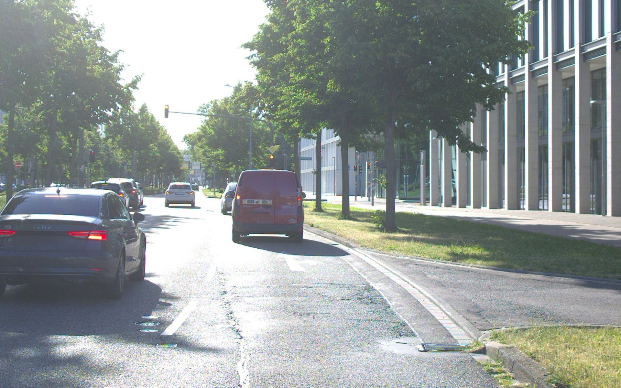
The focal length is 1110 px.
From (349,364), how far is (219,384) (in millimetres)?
1337

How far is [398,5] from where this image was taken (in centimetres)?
2913

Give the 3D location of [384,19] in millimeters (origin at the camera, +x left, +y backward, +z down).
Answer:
(-1996, -29147, -4456)

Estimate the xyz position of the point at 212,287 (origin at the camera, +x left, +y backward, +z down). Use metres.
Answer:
(1.38, -15.96, 1.39)

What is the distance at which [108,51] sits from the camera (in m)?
50.5

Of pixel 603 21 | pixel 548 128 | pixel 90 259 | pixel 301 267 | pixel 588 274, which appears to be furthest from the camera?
pixel 548 128

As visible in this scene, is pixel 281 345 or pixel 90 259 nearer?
pixel 281 345

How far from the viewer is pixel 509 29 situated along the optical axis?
96.6ft

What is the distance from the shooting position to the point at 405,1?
29243mm

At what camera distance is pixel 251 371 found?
9015mm

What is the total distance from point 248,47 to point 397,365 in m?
33.8

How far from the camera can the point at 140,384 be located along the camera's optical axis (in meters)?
8.48

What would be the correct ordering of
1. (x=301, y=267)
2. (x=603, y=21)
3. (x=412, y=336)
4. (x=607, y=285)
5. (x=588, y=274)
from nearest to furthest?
(x=412, y=336) < (x=607, y=285) < (x=588, y=274) < (x=301, y=267) < (x=603, y=21)

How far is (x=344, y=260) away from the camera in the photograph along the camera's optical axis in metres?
21.5

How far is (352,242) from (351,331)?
15148 mm

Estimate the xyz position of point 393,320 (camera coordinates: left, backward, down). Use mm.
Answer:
(-966, -12616, 1478)

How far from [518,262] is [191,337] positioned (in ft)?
32.9

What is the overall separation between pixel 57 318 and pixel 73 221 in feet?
4.03

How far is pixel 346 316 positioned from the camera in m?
12.8

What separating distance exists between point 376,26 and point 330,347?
64.5ft

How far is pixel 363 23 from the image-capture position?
2994 centimetres

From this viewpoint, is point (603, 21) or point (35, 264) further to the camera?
point (603, 21)

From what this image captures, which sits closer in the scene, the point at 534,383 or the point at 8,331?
the point at 534,383
